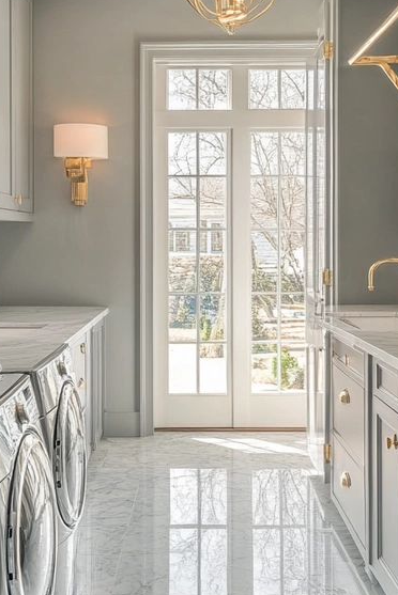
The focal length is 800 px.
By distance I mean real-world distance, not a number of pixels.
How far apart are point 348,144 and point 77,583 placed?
8.18ft

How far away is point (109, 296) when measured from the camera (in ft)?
16.2

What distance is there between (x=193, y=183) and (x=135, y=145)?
1.77 ft

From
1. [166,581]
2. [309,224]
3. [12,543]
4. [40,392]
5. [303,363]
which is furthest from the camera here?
[303,363]

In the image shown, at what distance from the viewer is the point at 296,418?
5353 mm

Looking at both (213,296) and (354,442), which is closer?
(354,442)

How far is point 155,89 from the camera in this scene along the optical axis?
5210 mm

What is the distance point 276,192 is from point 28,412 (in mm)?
3525

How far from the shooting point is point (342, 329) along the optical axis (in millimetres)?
3222

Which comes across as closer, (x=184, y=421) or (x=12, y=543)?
(x=12, y=543)

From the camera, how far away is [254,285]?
17.5 feet

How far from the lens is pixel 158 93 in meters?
5.22

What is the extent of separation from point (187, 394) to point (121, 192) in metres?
1.40

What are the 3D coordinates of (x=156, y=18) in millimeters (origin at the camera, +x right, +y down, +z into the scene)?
(-258, -1694, 4893)

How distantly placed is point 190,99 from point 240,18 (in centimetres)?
277

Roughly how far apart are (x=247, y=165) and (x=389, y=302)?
61.0 inches

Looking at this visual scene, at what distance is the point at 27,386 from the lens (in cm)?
216

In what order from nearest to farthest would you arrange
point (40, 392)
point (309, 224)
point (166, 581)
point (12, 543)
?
point (12, 543), point (40, 392), point (166, 581), point (309, 224)

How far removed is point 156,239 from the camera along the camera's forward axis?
207 inches

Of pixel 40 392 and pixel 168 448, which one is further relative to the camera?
pixel 168 448

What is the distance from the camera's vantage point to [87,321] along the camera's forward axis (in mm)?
4002

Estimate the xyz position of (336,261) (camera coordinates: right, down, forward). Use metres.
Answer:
(0.70, -0.19, 4.15)

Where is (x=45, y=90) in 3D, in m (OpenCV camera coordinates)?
(-0.93, -1.26, 4.86)
